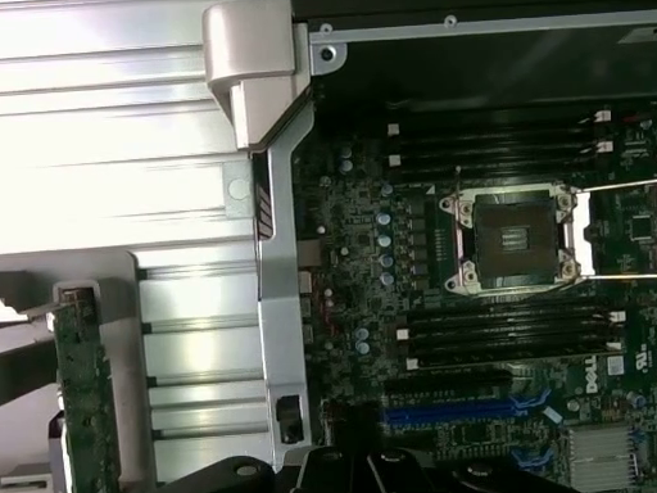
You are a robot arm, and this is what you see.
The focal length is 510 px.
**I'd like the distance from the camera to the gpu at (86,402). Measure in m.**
That's 0.302 m.

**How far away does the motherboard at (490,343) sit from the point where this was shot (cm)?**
It's about 35.0 cm away.

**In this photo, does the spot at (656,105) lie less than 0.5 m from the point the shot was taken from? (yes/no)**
Yes

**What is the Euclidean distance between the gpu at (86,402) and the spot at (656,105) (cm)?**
It's about 43.0 cm.

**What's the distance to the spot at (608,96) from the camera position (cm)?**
It's roughly 35.0 cm from the lens.

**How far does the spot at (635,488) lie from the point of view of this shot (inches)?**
Maybe 13.9 in.

